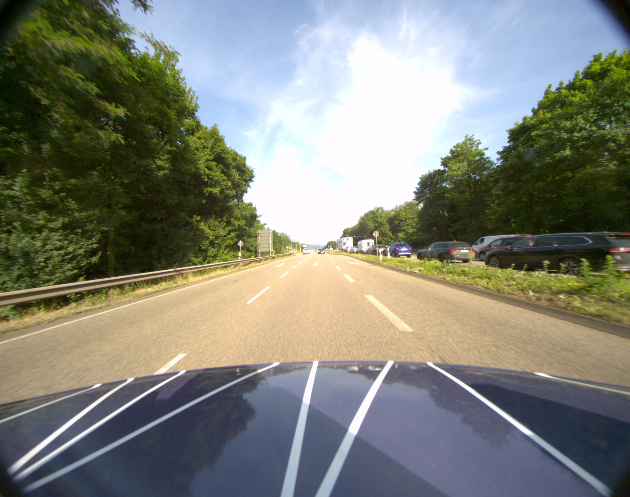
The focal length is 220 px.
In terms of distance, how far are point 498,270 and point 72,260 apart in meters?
16.0

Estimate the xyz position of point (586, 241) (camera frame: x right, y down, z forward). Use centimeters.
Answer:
(826, -30, 677)

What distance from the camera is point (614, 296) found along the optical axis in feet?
15.4

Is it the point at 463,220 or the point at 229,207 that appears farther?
the point at 463,220

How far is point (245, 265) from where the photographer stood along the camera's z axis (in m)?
21.6

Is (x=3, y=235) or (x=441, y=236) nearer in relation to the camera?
(x=3, y=235)

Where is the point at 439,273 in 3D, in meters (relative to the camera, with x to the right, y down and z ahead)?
(5.93, 1.06, 10.62)

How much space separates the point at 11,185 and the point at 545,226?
33.8m

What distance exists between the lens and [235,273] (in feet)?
53.8

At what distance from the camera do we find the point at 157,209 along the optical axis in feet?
51.0

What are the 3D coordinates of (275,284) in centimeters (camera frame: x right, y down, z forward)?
(-199, 162, 1074)

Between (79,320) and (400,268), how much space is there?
14.2 m

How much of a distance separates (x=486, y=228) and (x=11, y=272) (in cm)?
4124

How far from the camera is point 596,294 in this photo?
483 cm

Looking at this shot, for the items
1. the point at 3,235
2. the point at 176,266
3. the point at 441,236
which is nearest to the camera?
the point at 3,235

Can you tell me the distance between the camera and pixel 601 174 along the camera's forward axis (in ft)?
48.0

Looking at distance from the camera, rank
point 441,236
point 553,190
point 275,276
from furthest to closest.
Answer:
point 441,236, point 553,190, point 275,276

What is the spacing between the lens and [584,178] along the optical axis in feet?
49.4

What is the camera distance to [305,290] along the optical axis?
29.4 ft

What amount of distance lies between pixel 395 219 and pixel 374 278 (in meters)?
63.0

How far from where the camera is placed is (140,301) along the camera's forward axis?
768cm

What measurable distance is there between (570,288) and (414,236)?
45949mm

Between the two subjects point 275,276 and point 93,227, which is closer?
point 93,227
